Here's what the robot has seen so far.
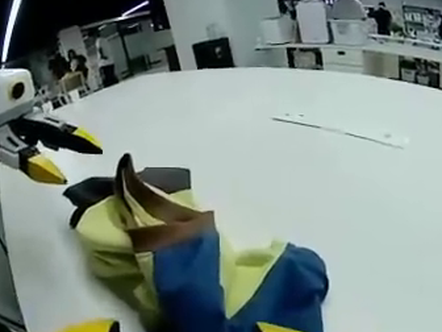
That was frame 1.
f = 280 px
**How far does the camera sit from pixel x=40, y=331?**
19.1 cm

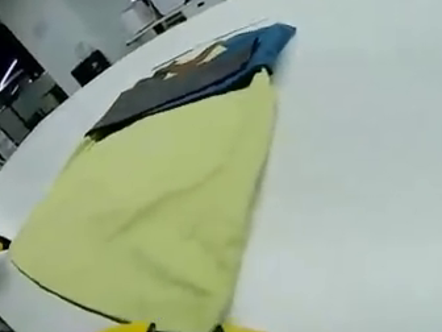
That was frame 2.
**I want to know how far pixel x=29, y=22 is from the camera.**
234.2 cm

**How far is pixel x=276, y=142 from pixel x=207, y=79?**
17.6 cm

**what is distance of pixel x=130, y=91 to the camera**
51.3 cm

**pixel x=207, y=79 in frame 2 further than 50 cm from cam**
no

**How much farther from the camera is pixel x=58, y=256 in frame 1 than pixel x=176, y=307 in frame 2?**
16.6 cm

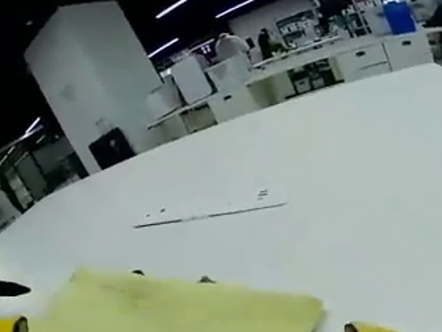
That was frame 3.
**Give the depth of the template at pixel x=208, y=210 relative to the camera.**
42.9 cm

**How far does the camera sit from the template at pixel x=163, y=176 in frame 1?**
35.6 cm

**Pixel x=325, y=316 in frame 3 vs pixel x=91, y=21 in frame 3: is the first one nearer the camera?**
yes

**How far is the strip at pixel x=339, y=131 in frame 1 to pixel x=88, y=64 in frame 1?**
545.9 cm

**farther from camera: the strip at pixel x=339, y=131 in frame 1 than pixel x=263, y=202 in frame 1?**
yes

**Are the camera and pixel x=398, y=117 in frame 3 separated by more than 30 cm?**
yes

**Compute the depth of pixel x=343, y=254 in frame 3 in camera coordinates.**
22.9 cm

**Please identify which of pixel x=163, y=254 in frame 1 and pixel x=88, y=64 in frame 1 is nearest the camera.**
pixel x=163, y=254 in frame 1

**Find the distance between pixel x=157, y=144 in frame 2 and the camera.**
27.9 cm

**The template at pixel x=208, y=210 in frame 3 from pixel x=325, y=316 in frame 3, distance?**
27.4 cm

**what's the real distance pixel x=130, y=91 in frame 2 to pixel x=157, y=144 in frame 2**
28.7 cm

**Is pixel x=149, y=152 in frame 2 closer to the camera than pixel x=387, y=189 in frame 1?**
yes

